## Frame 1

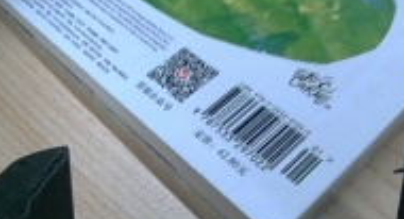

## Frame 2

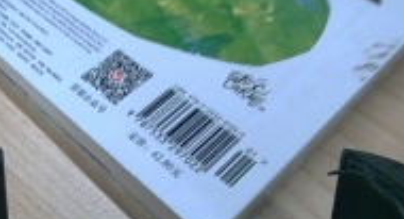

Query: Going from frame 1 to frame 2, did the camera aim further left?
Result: No
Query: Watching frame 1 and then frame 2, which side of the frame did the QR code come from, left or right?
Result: Right
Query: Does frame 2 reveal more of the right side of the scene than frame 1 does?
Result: Yes
